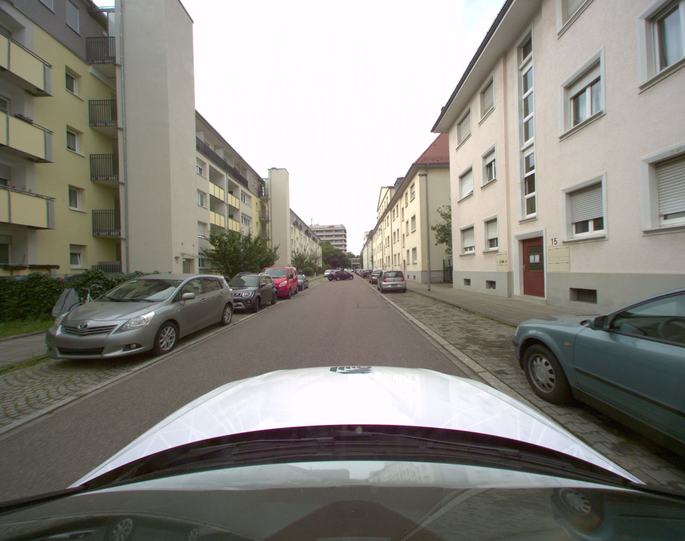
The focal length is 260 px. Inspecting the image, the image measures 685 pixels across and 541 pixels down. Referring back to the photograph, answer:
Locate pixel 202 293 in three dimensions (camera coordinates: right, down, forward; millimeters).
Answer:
(-3739, 628, 6637)

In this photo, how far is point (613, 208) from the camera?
623 centimetres

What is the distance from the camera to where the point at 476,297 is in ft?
36.6

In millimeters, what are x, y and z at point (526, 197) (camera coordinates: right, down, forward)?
(6781, -2670, 9698)

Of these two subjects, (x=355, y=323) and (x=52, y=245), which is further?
(x=52, y=245)

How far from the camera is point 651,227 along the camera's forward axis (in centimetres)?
554

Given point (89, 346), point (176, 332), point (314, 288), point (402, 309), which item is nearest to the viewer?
point (89, 346)

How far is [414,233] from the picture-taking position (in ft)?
81.0

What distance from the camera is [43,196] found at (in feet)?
34.6

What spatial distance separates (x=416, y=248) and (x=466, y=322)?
1737 centimetres

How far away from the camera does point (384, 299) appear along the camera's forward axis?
42.2 feet

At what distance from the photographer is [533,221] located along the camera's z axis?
913cm

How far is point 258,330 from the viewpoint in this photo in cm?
683

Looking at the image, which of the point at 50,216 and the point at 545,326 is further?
the point at 50,216

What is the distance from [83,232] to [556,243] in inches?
789

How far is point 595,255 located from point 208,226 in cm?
2607

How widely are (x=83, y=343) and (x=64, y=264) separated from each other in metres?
11.3

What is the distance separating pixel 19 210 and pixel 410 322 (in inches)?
577

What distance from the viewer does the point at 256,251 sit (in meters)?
23.0

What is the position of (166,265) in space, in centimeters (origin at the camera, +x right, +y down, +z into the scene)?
(-916, -17, 1296)

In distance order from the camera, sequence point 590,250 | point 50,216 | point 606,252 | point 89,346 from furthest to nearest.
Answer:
1. point 50,216
2. point 590,250
3. point 606,252
4. point 89,346

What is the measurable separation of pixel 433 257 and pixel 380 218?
28.6 metres

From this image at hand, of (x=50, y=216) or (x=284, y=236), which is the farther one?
(x=284, y=236)
